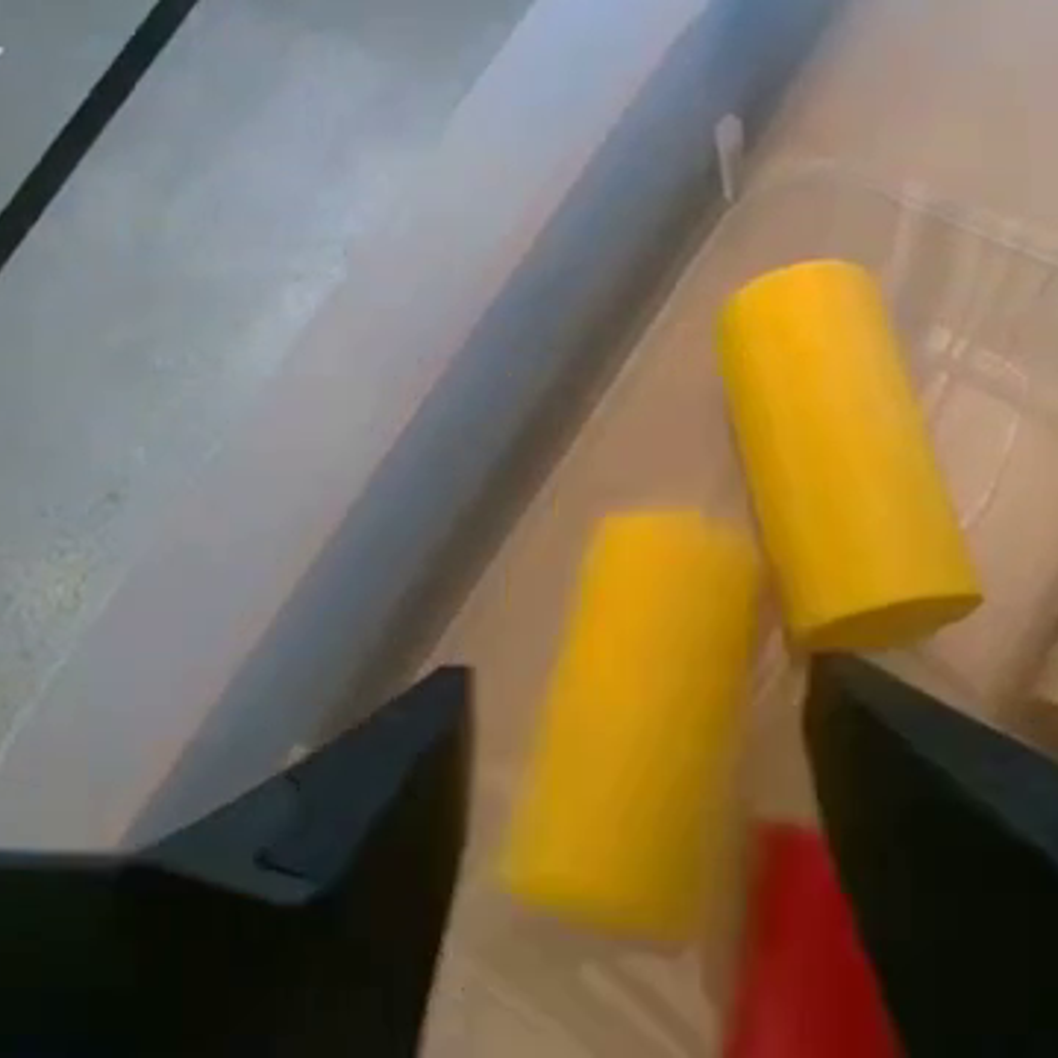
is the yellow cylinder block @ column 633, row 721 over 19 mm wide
Yes
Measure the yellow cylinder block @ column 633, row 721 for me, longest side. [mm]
Probably 63 mm.
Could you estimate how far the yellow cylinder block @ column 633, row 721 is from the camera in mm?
It's roughly 136 mm from the lens.
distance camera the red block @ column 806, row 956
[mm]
I'd say 134 mm.
